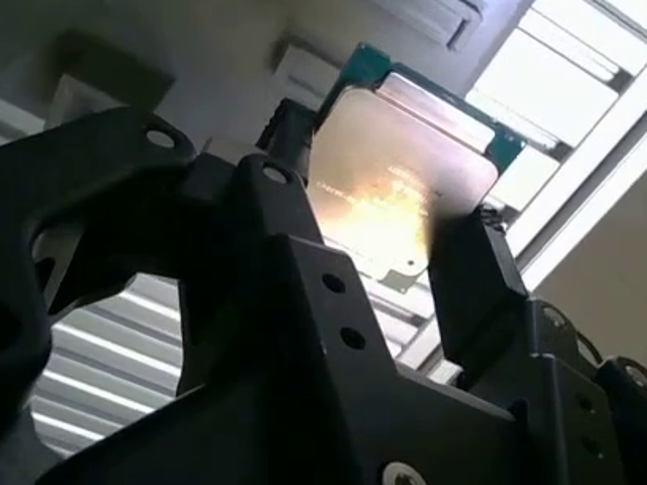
Is point x=184, y=160 or is the cpu seen at x=405, y=165 the farther one from the camera?
=> cpu seen at x=405, y=165
From the camera's point of view, which is nearer: point x=604, y=151 or point x=344, y=379?
=> point x=344, y=379
Which has the lower depth value, point x=153, y=435 or point x=535, y=132?
=> point x=153, y=435
